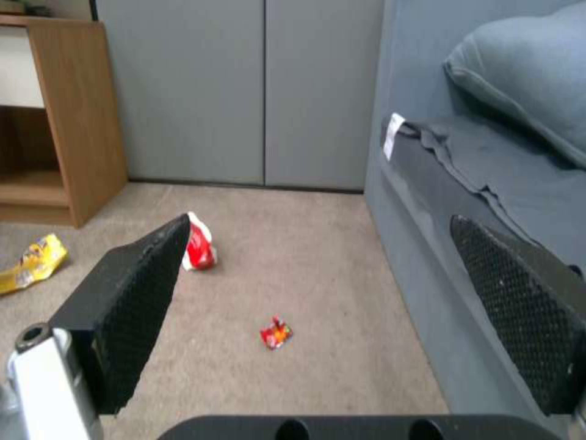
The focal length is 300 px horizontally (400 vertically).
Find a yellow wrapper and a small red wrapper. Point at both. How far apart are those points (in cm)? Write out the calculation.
Yellow wrapper: at (33, 263), depth ≈ 74.9 cm
Small red wrapper: at (276, 333), depth ≈ 64.8 cm
Gap in the image plane ≈ 63.4 cm
Depth gap = 74.9 − 64.8 = 10.1 cm
Straight-line distance = √(gap in the image plane² + depth gap²) = √(63.4² + 10.1²) = 64.2 cm
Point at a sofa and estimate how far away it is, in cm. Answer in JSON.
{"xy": [464, 183], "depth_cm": 46.9}
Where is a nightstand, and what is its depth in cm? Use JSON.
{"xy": [74, 121], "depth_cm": 88.9}
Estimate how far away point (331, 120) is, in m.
1.18
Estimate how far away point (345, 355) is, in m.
0.61
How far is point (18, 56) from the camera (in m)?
0.80
